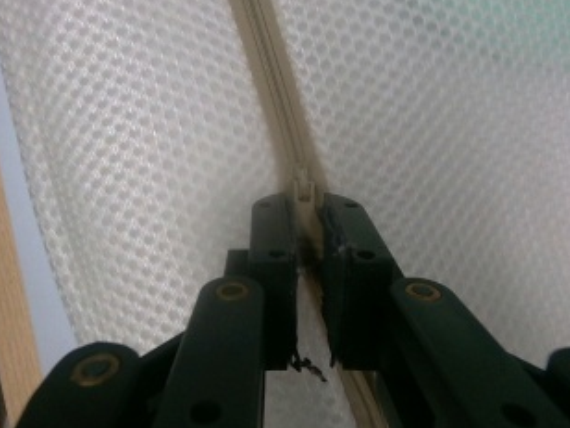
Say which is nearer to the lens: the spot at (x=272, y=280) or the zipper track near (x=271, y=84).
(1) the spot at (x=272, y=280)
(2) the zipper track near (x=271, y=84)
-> (1)
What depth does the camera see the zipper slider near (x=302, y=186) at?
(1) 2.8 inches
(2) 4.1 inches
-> (2)
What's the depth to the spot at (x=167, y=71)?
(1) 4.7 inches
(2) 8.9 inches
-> (1)
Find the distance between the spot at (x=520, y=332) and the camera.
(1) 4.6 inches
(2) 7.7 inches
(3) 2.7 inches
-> (1)
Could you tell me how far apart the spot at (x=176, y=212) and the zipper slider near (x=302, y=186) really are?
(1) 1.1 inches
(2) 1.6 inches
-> (2)
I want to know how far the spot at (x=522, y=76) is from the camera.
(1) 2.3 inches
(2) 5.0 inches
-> (2)
